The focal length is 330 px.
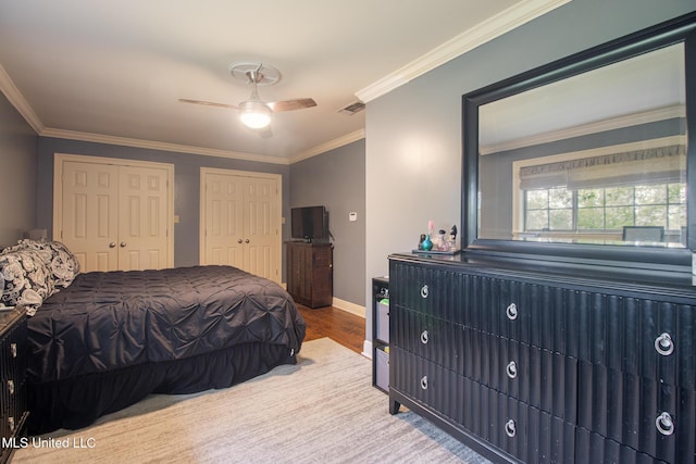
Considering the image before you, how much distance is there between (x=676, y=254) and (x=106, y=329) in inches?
120

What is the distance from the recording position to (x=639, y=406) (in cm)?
112

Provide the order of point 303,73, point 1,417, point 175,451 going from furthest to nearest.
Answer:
point 303,73
point 175,451
point 1,417

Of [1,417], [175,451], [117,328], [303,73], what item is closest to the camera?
[1,417]

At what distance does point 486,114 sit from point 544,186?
61 centimetres

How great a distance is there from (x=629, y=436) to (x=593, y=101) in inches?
56.8

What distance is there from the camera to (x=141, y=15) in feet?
6.31

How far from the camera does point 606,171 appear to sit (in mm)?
1559

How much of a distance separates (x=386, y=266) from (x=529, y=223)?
1277mm

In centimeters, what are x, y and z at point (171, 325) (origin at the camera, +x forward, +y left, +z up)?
(232, 124, -66)

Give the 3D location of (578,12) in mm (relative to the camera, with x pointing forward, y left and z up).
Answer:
(1678, -1167, 1114)

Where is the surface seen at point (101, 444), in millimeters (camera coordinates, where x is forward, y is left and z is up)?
(1885, 1404, -1215)

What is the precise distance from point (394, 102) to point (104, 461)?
3.04 meters

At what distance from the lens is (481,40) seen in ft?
6.91

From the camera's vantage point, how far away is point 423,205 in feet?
8.29

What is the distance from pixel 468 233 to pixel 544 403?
107 centimetres

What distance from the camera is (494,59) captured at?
2.06 meters

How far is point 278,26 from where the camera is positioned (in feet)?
6.67

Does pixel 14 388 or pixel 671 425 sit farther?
pixel 14 388

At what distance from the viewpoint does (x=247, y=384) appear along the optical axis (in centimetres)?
260

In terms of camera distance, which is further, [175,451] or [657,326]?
[175,451]

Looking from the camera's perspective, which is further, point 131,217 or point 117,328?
point 131,217

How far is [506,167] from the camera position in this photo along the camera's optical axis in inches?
78.1
